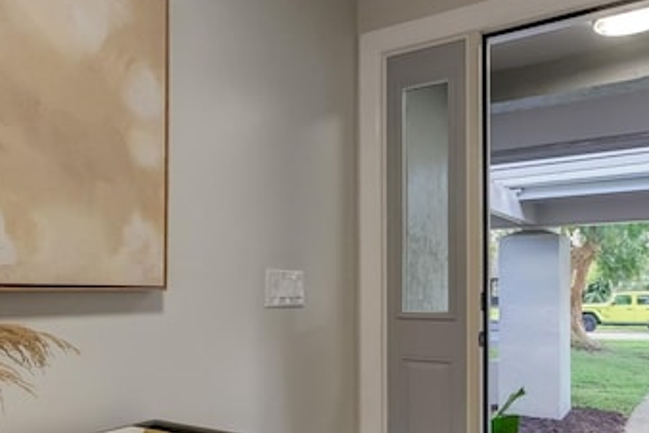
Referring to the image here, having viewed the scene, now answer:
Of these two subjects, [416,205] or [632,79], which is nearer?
[416,205]

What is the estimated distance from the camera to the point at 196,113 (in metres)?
1.77

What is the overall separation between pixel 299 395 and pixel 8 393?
3.76 feet

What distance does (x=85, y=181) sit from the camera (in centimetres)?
138

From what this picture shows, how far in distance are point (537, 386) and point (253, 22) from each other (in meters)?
5.81

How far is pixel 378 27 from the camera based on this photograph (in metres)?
2.61

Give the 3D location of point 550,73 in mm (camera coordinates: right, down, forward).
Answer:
(1255, -784, 3249)

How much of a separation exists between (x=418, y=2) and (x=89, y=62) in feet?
5.12

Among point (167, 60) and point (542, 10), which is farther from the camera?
point (542, 10)

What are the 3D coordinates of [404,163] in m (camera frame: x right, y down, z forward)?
(0.35, -0.22, 2.53)

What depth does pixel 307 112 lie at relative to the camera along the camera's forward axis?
2.29 metres

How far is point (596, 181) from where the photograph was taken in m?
5.23

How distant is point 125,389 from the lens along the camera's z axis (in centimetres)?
148

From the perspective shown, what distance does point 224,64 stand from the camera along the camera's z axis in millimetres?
1900

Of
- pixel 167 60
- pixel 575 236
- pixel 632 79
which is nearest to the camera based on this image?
pixel 167 60

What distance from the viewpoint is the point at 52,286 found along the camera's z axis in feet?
4.22

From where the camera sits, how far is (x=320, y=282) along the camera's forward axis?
7.55 ft

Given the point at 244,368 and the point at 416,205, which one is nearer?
the point at 244,368

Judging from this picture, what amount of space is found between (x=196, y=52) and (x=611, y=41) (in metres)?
2.25

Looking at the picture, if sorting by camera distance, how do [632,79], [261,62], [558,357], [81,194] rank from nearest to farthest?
[81,194] → [261,62] → [632,79] → [558,357]

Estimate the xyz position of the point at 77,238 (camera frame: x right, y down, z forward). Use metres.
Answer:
(-0.58, 0.05, 1.35)

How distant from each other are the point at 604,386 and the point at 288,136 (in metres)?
6.86

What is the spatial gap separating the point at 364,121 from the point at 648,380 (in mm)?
6932
